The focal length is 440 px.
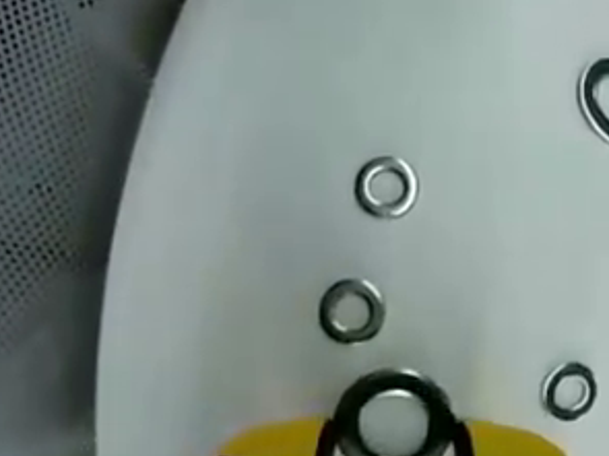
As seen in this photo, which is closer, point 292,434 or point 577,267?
point 292,434

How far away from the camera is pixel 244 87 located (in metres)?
0.15

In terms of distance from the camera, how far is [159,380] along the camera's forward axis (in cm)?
13.9

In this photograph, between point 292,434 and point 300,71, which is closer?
point 292,434

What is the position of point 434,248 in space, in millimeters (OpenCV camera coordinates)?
(39, 6, 128)

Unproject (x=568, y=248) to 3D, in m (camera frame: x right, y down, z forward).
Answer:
(0.082, 0.006, 0.119)

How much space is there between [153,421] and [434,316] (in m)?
0.10

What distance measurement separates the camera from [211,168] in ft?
0.48

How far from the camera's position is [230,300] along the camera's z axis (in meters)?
0.14

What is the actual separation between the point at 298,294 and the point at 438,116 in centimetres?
7.2

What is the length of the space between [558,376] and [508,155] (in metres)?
0.07

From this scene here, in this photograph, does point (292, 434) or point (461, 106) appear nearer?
point (292, 434)

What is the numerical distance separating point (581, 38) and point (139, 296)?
18.6cm

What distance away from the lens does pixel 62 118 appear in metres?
0.14

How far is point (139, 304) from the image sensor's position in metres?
0.14

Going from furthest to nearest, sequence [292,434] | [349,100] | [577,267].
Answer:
[349,100], [577,267], [292,434]

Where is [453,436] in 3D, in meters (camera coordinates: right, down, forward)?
(0.040, 0.059, 0.109)

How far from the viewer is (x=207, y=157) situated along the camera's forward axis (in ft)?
0.48

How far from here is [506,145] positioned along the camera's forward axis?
128 millimetres

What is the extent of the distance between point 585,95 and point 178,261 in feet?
0.50

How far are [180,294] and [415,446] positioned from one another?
90mm

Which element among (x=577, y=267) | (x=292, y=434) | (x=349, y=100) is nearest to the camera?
(x=292, y=434)

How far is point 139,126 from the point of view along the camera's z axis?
0.17 meters
